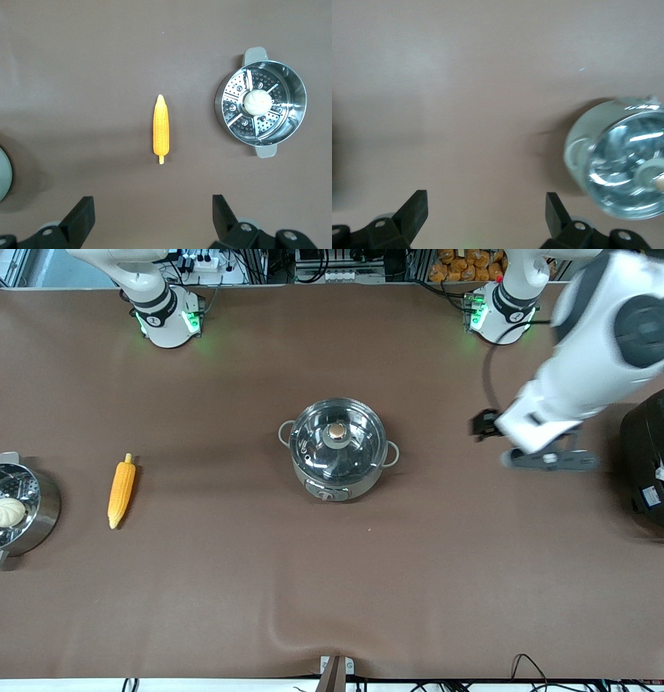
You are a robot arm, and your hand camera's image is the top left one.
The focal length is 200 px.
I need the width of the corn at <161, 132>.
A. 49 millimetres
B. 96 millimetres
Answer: A
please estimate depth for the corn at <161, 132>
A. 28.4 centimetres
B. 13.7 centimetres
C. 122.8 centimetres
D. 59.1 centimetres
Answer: D
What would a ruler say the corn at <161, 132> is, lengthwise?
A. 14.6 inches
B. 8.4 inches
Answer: B
